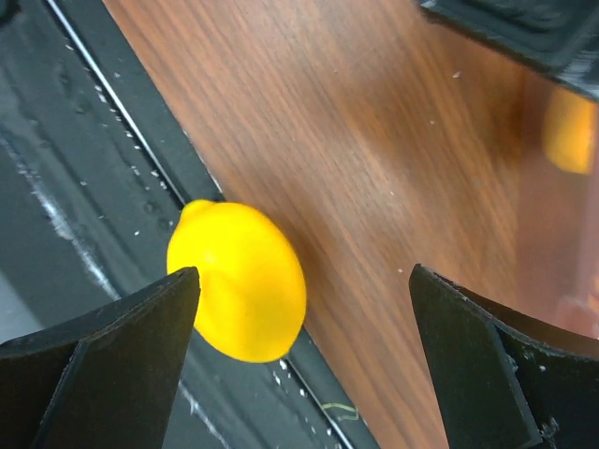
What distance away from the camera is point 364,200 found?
222 mm

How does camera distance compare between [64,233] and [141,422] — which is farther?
[64,233]

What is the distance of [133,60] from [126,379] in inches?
7.17

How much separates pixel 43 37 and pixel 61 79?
0.023 meters

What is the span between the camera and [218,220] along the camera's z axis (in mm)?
181

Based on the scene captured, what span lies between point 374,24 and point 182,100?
0.387 feet

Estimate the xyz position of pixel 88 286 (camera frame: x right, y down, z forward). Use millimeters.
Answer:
(-130, 33, 216)

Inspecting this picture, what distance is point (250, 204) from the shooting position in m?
0.219

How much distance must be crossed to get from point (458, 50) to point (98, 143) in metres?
0.214

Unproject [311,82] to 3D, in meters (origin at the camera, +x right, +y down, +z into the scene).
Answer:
(0.002, -0.085, 0.211)

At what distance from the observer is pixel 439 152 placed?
0.220m

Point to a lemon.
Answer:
(239, 295)

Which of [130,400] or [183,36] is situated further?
[183,36]

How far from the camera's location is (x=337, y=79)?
21.1 centimetres

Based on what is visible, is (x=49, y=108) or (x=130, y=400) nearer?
(x=130, y=400)

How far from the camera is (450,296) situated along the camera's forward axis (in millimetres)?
108

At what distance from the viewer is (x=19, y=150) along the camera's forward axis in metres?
0.205

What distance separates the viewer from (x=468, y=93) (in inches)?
8.49
